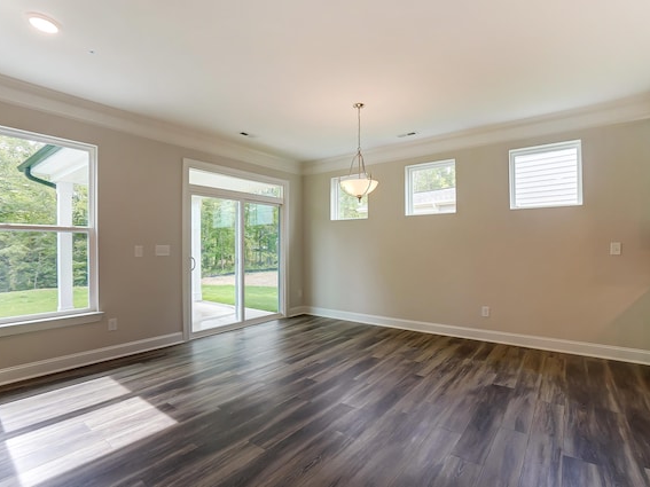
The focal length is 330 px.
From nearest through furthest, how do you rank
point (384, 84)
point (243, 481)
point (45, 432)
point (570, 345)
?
point (243, 481) → point (45, 432) → point (384, 84) → point (570, 345)

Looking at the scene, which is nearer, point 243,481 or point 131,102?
point 243,481

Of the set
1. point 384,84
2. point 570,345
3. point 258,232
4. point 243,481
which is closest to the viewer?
point 243,481

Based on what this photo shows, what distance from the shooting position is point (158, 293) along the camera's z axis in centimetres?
430

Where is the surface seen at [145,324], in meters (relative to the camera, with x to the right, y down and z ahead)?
(-2.20, 1.00, 4.17)

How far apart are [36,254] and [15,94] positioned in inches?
60.5

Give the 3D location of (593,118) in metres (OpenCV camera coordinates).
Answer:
(3.06, -1.43, 3.63)

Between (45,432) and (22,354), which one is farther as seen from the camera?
(22,354)

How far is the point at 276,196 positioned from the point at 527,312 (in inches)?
166

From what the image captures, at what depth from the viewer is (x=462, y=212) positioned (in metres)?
4.54

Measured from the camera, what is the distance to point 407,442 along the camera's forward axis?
6.98 feet

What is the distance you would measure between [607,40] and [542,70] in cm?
49

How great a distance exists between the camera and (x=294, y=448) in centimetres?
210

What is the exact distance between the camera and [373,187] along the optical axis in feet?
12.0

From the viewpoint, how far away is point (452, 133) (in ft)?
14.8

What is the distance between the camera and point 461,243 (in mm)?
4545

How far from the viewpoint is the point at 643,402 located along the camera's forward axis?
254 centimetres

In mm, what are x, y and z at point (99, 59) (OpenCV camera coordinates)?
(-1859, -1527, 2828)

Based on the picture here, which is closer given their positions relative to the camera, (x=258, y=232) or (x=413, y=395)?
(x=413, y=395)

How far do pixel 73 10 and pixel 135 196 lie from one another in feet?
7.10

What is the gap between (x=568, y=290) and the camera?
379 centimetres

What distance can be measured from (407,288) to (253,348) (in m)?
2.41

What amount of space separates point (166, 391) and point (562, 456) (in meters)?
3.00
